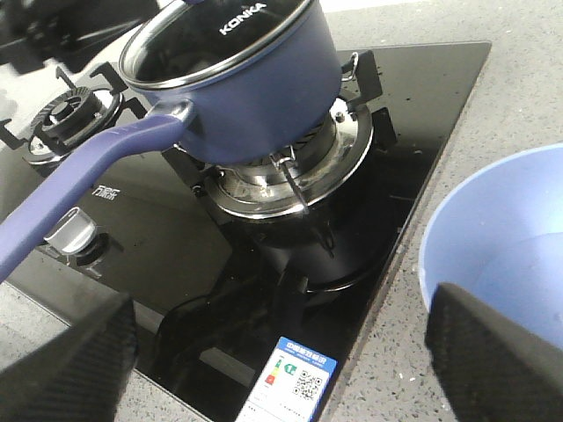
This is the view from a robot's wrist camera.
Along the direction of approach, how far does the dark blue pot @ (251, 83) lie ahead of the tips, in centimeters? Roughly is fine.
20
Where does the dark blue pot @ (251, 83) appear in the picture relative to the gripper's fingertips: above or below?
above
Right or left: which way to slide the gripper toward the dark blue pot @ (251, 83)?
left
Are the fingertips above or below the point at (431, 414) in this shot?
above
